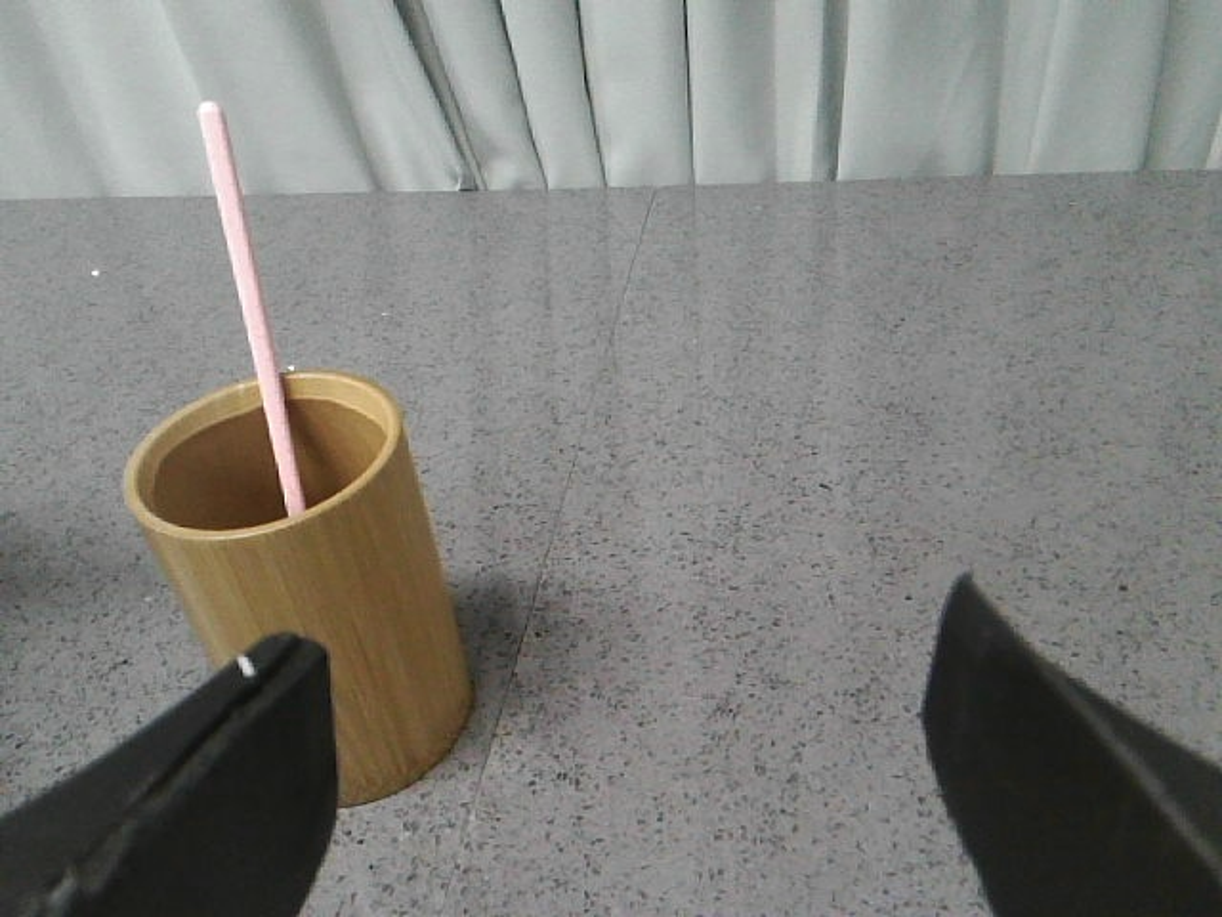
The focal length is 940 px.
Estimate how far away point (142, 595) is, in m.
0.425
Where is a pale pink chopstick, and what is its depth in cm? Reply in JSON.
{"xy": [214, 128], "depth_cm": 29.3}
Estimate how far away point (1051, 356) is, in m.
0.508
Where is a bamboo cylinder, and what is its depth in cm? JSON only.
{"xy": [346, 574], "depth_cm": 27.5}
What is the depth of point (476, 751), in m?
0.344
